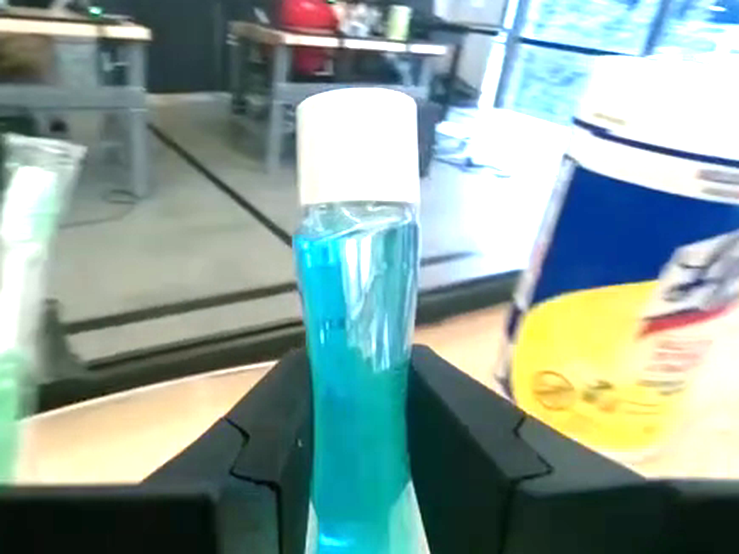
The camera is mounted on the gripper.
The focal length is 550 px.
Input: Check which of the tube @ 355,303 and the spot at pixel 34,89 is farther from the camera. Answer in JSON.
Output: {"result": "spot at pixel 34,89"}
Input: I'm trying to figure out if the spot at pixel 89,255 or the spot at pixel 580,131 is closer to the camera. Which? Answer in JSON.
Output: {"result": "spot at pixel 580,131"}
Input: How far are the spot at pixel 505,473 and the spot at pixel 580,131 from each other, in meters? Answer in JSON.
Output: {"result_m": 0.27}
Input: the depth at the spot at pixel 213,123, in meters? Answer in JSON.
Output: {"result_m": 4.70}
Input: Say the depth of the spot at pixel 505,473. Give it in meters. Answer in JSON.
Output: {"result_m": 0.06}
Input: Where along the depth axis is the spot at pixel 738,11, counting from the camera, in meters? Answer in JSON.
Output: {"result_m": 4.21}
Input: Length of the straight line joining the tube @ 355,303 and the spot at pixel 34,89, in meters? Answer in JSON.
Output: {"result_m": 3.00}
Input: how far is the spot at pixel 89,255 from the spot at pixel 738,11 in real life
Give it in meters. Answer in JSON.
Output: {"result_m": 4.67}
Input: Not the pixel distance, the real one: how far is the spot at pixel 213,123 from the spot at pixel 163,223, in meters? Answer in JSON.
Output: {"result_m": 2.27}
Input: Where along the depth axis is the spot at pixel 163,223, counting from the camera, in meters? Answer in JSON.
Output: {"result_m": 2.73}
